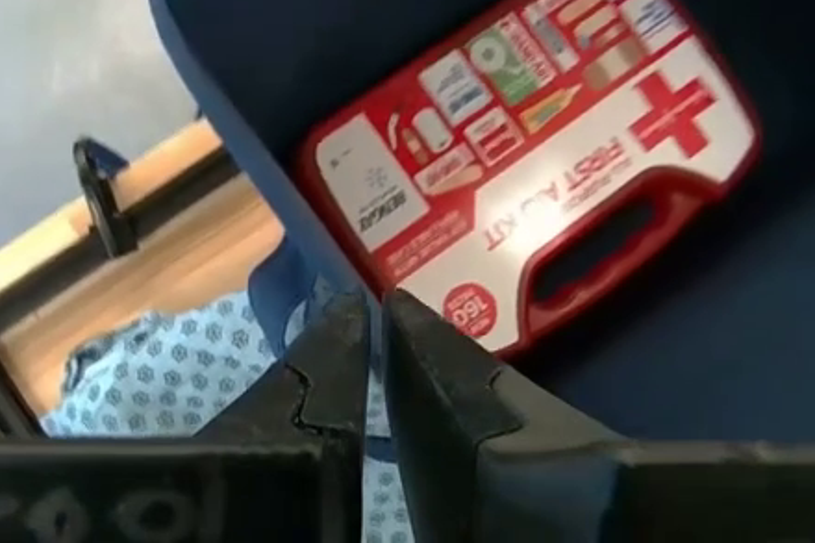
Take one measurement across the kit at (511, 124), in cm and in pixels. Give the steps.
Real size ~ 17.0 cm
Endpoints: (452, 36), (618, 282)
Apparent size = sqrt((618 - 452)**2 + (282 - 36)**2) = 297 px
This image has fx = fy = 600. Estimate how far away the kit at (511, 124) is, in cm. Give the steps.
Distance = focal length * real size / apparent size = 600 * 17.0 / 297 = 34.3 cm
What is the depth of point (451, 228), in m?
0.323
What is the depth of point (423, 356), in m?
0.077
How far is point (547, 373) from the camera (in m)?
0.375
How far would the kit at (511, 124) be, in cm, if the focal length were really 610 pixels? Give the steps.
Distance = focal length * real size / apparent size = 610 * 17.0 / 297 = 34.9 cm
